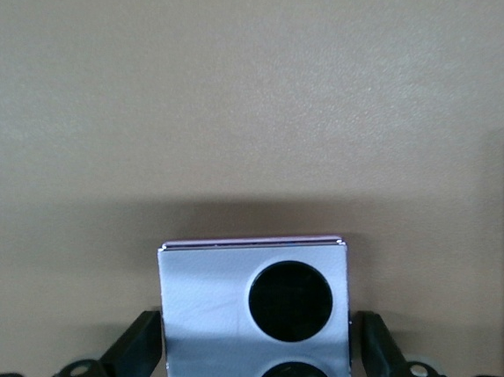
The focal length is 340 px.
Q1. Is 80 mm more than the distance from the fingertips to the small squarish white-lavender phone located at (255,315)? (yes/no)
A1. yes

